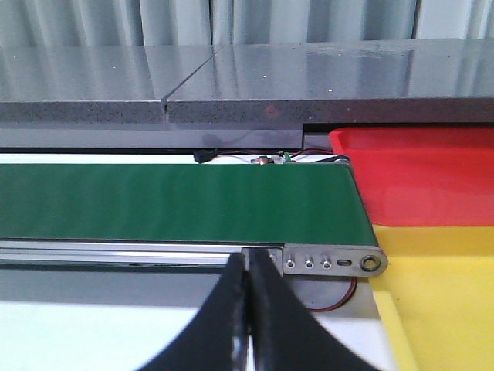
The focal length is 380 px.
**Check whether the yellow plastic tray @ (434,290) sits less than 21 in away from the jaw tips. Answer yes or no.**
Yes.

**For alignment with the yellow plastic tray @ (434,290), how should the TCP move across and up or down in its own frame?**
6.6 in right, then 5.8 in down.

